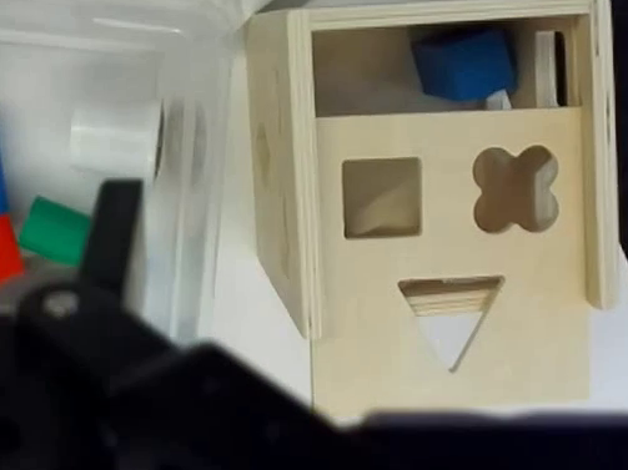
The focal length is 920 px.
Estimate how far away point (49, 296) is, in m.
0.12
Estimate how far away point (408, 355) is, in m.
0.40
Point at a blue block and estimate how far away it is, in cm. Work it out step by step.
Pixel: (462, 59)
Opposite edges: (419, 77), (509, 55)
Span in the image = √((509 - 419)² + (77 - 55)²) = 93 px
Real span ≈ 5.0 cm
Distance = focal length × real span / span in the image = 920 × 5.0 / 93 = 49.5 cm
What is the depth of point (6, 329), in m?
0.12
